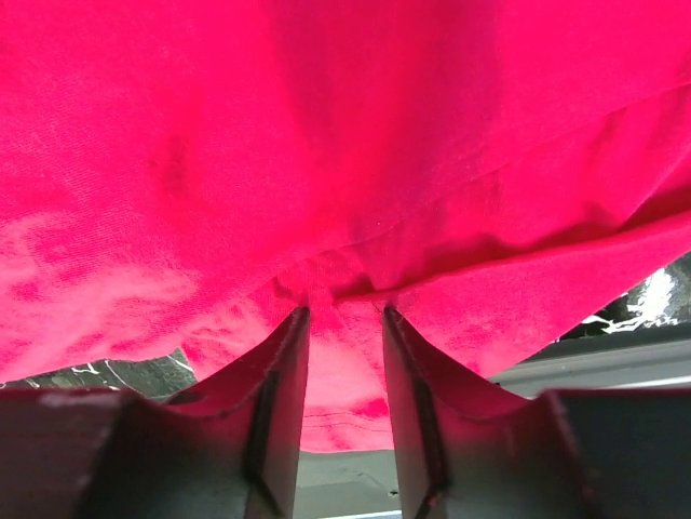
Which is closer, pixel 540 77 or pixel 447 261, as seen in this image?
pixel 540 77

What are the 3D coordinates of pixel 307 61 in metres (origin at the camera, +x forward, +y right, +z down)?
(0.097, -0.010, -0.047)

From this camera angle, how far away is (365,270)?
139 millimetres

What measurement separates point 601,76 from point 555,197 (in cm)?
3.4

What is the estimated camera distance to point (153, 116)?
0.344 feet

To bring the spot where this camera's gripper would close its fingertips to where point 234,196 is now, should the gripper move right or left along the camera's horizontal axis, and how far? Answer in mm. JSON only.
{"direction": "left", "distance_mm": 30}

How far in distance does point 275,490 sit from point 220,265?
0.070 m

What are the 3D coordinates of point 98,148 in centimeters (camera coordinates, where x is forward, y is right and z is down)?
(10.9, -6.6, -3.0)

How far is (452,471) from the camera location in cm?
5.7

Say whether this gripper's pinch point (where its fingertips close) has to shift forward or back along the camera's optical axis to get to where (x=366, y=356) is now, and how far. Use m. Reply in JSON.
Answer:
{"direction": "forward", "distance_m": 0.020}

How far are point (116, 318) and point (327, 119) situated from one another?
0.102 meters

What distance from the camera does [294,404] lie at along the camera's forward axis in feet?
0.358

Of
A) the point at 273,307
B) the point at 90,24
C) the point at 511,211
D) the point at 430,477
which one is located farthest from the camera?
the point at 273,307

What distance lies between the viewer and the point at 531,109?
0.101 meters

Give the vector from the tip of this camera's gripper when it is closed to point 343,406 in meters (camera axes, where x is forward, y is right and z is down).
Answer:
(0.051, -0.001, 0.048)

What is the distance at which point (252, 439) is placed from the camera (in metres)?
0.066

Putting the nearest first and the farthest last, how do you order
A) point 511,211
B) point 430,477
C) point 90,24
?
point 430,477, point 90,24, point 511,211

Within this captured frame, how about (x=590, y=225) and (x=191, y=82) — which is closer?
(x=191, y=82)

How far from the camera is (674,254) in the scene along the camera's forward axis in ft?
0.422

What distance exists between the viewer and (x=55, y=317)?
141mm

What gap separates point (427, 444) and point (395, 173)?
68 mm

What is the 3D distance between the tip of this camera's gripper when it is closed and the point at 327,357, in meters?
0.027

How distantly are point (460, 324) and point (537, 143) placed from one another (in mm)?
72

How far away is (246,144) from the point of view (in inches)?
4.29

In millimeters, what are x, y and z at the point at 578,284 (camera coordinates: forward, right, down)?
(139, 76, 7)

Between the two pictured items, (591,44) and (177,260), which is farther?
(177,260)

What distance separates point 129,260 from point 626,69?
14.0 cm
